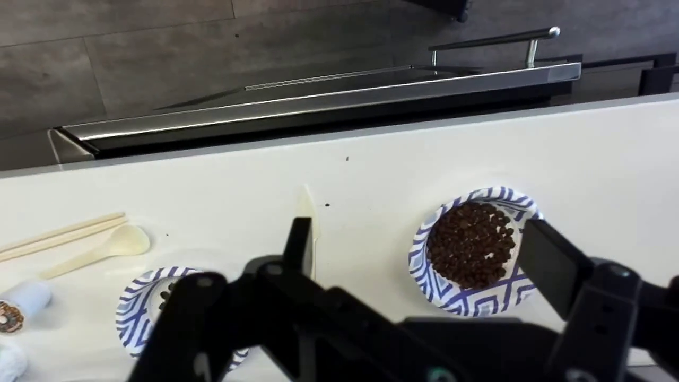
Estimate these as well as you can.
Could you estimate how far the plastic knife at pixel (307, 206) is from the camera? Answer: Approximately 16.6 inches
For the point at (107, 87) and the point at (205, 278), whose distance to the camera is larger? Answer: The point at (107, 87)
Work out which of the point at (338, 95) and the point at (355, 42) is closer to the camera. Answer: The point at (338, 95)
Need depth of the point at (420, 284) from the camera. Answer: Approximately 16.3 inches
